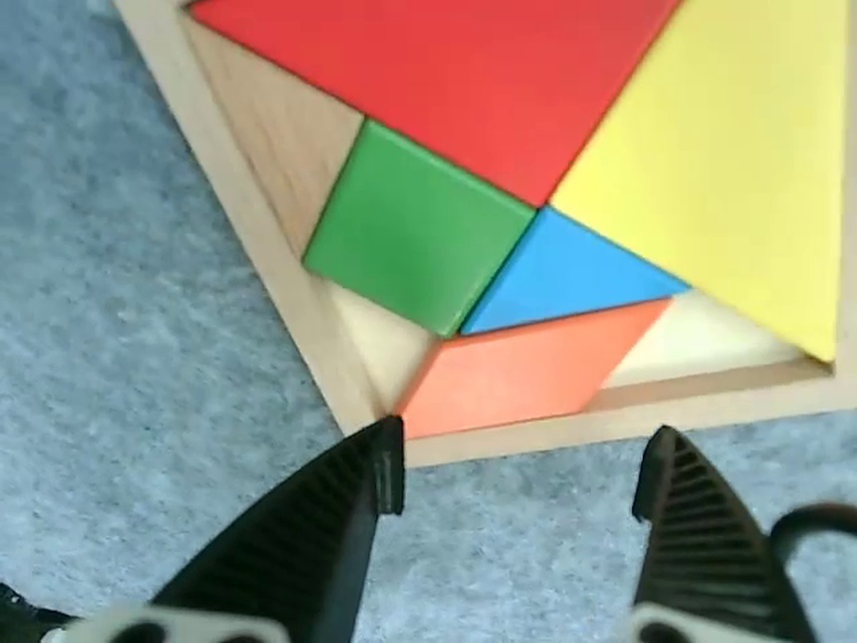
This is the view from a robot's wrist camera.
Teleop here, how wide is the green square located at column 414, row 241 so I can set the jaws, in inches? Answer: Approximately 1.4 inches
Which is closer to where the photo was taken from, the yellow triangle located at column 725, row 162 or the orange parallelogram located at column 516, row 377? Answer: The yellow triangle
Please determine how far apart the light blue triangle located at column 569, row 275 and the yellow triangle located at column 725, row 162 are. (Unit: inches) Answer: Approximately 1.3 inches
